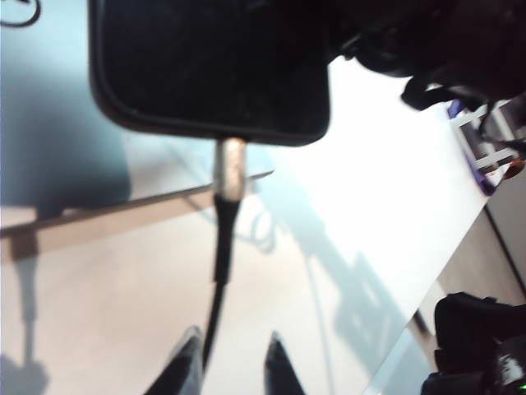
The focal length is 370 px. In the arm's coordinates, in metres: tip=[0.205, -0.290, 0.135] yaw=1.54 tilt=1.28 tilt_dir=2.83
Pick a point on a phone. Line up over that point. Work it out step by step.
Phone: pixel (186, 67)
Where the gripper would land: below the image
Gap right in the image ≈ -0.037 m
Gap up in the image ≈ 0.066 m
Image right, in the arm's axes = (cos(yaw), sin(yaw)) = (cos(1.54), sin(1.54)) = (0.031, 1.000)
Image up, in the arm's axes = (-sin(yaw), cos(yaw)) = (-1.000, 0.031)
Move = gap right * image right + gap up * image up = -0.037 * (0.031, 1.000) + 0.066 * (-1.000, 0.031) = (-0.067, -0.035) m
New position = tip + move = (0.205, -0.290) + (-0.067, -0.035) = (0.138, -0.325) m
Distance to move = sqrt((-0.067)^2 + (-0.035)^2) = 0.076 m
Lined up before moving (within 0.02 m)? 0.076 >= 0.02, so no
